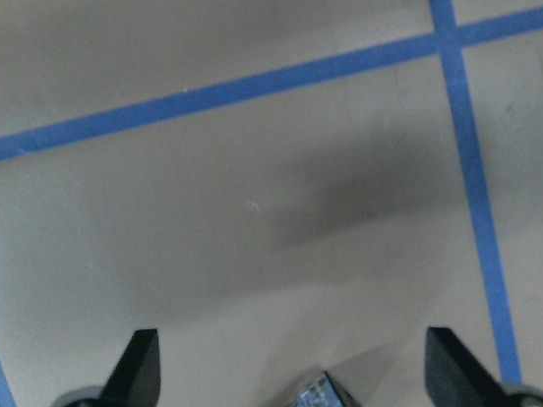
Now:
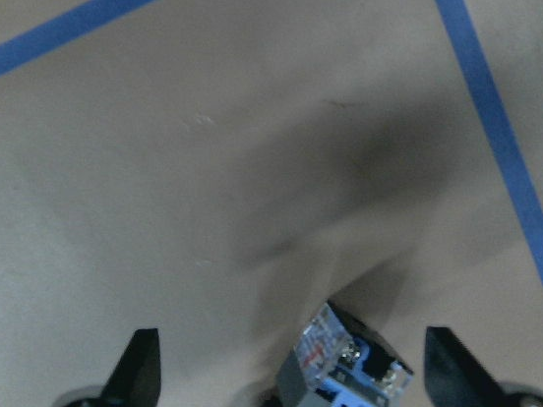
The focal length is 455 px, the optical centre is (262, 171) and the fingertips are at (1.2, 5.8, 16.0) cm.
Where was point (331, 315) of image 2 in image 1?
[327, 385]
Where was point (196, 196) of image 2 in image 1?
[232, 265]
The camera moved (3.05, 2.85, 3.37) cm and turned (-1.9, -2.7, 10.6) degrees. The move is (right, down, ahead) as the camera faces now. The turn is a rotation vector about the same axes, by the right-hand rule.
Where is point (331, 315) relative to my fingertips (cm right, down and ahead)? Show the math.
Match in image 1: (327, 385)
Lens distortion: small
Without the rotation = (327, 385) rotated by (1.9, 2.7, -10.6) degrees = (385, 352)
Disparity in x = 385 − 331 = 54 px
Pixels from centre = 385 − 262 = 123 px
Depth = (focal length × move right − pixels from centre × move ahead) ÷ disparity = (455 × 3.05 − 123 × 3.37) ÷ 54 = (1387.75 − 414.51) ÷ 54 = 973.24 ÷ 54 = 18.0 cm
Right of the camera = (x − centre x) × depth ÷ focal length = (331 − 262) × 18.0 ÷ 455 = 2.7 cm
Down from the camera = (y − centre y) × depth ÷ focal length = (315 − 171) × 18.0 ÷ 455 = 5.7 cm
From the fingertips = (right, down, depth) − fingertips = (2.7, 5.7, 18.0) − (1.2, 5.8, 16.0) = (1.5, -0.1, 2.0) cm
Is that point where the fingertips would close? no
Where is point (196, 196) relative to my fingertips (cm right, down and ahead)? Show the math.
Match in image 1: (232, 265)
Lens distortion: small
Without the rotation = (232, 265) rotated by (1.9, 2.7, -10.6) degrees = (270, 251)
Disparity in x = 270 − 196 = 74 px
Pixels from centre = 270 − 262 = 8 px
Depth = (focal length × move right − pixels from centre × move ahead) ÷ disparity = (455 × 3.05 − 8 × 3.37) ÷ 74 = (1387.75 − 26.96) ÷ 74 = 1360.79 ÷ 74 = 18.4 cm
Right of the camera = (x − centre x) × depth ÷ focal length = (196 − 262) × 18.4 ÷ 455 = -2.7 cm
Down from the camera = (y − centre y) × depth ÷ focal length = (196 − 171) × 18.4 ÷ 455 = 1.0 cm
From the fingertips = (right, down, depth) − fingertips = (-2.7, 1.0, 18.4) − (1.2, 5.8, 16.0) = (-3.9, -4.8, 2.4) cm
Is that point where the fingertips would close? no
